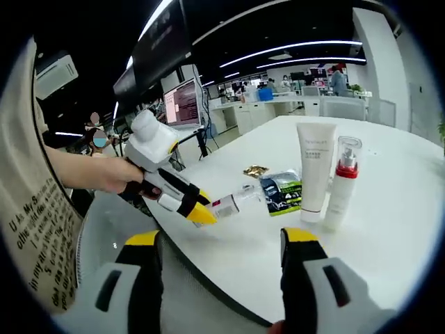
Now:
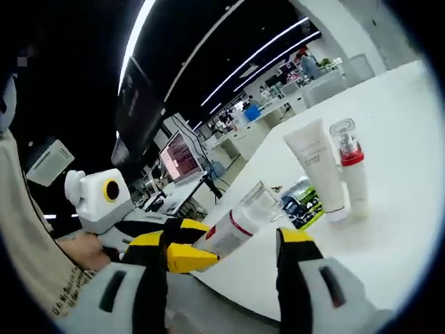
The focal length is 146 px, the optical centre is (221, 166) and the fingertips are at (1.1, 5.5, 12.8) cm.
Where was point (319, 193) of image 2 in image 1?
[305, 187]
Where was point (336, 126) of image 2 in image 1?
[344, 139]
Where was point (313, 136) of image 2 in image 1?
[323, 135]
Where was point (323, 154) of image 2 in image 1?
[324, 154]
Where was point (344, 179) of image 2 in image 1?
[331, 188]
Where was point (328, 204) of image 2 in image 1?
[307, 202]
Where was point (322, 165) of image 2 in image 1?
[318, 164]
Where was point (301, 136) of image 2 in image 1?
[312, 130]
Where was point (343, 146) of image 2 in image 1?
[343, 157]
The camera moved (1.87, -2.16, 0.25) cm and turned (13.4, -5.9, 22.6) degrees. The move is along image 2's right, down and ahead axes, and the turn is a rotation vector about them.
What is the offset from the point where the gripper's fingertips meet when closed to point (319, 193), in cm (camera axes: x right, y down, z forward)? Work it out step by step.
Same point in image 1: (305, 187)
Lens distortion: too large to triangulate
Depth ≈ 18.8 cm
Right of the camera ≈ 15.4 cm
Down from the camera ≈ 4.2 cm
From the fingertips = (right, down, depth) − fingertips = (15.4, 4.2, 18.8) − (1.1, 5.5, 12.8) = (14.3, -1.3, 6.0) cm
Between the fingers? no
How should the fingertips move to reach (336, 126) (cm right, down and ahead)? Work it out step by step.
Same point in image 1: (344, 139)
Lens distortion: too large to triangulate
Depth ≈ 13.9 cm
Right of the camera ≈ 14.7 cm
Down from the camera ≈ -5.1 cm
From the fingertips = (right, down, depth) − fingertips = (14.7, -5.1, 13.9) − (1.1, 5.5, 12.8) = (13.6, -10.6, 1.1) cm
Between the fingers? no
